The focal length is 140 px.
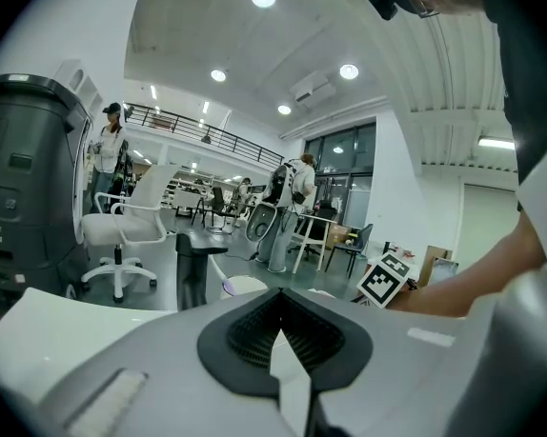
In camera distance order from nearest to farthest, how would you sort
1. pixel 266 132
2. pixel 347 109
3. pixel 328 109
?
pixel 347 109
pixel 328 109
pixel 266 132

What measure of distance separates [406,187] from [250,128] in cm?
631.8

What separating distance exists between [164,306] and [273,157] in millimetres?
6919

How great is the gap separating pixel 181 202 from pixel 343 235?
14.694 feet

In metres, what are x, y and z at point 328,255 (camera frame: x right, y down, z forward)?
(1.183, 0.806, 2.937)

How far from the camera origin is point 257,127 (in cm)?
605.6

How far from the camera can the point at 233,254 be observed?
6.193 feet

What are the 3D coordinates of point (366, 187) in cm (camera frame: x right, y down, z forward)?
(290.6, -99.9, 398.7)

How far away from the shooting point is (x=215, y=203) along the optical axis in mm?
2928

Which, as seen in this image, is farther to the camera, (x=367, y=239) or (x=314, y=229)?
(x=314, y=229)

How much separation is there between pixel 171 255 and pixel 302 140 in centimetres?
669.0

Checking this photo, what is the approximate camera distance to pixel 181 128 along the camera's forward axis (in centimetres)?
472.5

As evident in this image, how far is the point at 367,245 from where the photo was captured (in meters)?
3.322

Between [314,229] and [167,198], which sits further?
[167,198]

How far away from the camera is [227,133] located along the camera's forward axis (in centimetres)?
533.8

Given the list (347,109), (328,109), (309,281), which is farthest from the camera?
(328,109)

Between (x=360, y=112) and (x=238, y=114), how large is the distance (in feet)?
16.153

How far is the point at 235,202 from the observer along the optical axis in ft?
12.690

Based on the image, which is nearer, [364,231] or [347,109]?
[364,231]

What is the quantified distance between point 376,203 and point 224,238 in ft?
12.687

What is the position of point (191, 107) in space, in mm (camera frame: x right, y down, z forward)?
(-3529, -4741, 4771)

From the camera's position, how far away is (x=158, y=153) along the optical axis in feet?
14.724

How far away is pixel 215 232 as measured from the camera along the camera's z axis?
2841 millimetres
